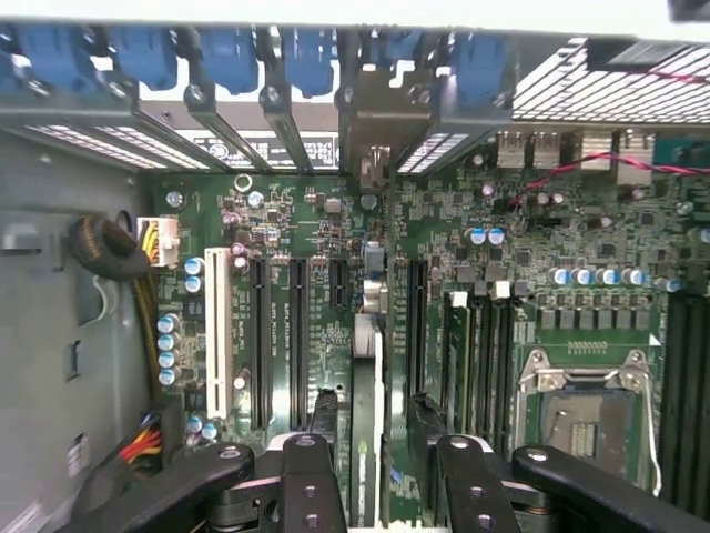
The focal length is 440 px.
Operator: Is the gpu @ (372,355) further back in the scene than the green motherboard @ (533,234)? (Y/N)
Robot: N
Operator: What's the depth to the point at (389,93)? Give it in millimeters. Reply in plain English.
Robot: The distance between the lens and the point at (389,93) is 115mm.
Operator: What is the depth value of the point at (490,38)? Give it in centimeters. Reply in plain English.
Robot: Measured from the camera, the point at (490,38) is 10.1cm away.
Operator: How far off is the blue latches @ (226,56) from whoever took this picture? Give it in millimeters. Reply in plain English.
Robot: Measured from the camera, the blue latches @ (226,56) is 101mm away.
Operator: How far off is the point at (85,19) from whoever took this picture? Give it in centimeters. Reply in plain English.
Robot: The point at (85,19) appears at a camera distance of 7.5cm.
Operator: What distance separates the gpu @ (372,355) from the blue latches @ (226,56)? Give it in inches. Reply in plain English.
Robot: Between the gpu @ (372,355) and the blue latches @ (226,56), the distance is 4.2in.
